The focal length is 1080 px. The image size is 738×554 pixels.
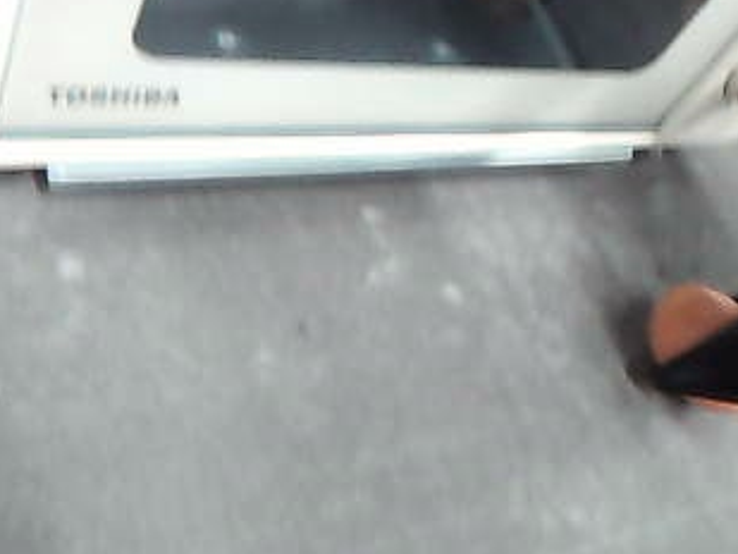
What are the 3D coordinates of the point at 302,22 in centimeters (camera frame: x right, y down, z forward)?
(-2.0, -7.8, 35.1)

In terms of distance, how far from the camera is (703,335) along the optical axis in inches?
17.19

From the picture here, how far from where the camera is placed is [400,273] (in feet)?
1.422

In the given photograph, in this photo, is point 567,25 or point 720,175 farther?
point 720,175

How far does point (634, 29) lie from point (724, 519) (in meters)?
0.200

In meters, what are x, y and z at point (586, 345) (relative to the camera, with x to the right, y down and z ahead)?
(0.092, 0.029, 0.455)

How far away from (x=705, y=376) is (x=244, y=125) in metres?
0.205

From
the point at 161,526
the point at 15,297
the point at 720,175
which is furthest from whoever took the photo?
the point at 720,175

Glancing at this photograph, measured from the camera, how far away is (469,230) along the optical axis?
465mm

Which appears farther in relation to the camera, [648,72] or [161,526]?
[648,72]

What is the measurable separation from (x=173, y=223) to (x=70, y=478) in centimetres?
10.9

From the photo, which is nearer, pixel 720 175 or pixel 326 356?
pixel 326 356

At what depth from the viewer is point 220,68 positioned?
1.163ft

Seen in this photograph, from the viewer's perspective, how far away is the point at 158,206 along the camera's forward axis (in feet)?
1.323

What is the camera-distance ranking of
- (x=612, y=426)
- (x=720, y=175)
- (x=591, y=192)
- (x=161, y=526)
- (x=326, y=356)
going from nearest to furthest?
(x=161, y=526) < (x=326, y=356) < (x=612, y=426) < (x=591, y=192) < (x=720, y=175)

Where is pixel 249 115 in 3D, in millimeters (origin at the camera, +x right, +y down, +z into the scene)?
(-40, -54, 381)

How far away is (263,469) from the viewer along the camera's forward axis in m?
0.358

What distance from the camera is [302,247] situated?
0.420 metres

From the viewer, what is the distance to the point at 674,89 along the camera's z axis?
1.567ft

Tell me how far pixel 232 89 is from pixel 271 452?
11.9 cm

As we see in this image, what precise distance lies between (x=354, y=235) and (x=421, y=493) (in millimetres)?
112

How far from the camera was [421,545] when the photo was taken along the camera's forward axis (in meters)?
0.365

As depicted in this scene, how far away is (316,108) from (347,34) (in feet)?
0.118
